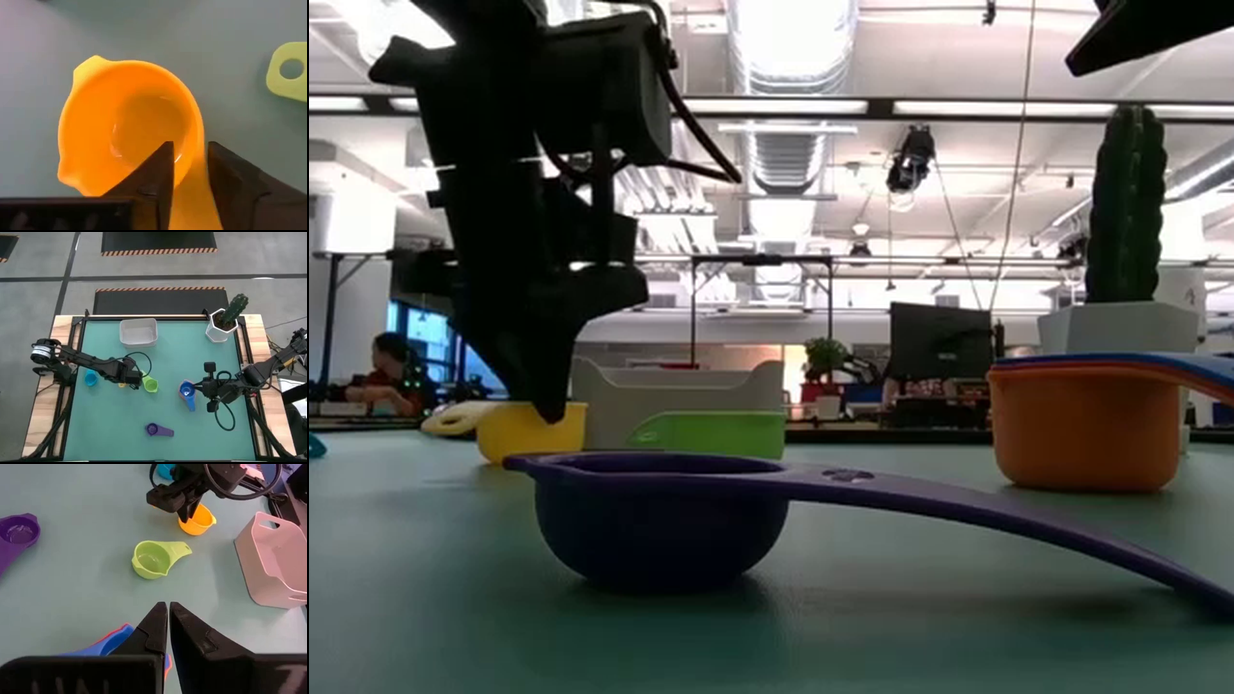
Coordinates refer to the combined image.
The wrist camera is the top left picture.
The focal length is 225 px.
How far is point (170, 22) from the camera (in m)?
0.150
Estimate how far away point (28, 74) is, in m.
0.167
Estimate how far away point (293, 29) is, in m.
0.136
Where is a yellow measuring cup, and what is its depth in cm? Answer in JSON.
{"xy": [128, 130], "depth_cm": 14.0}
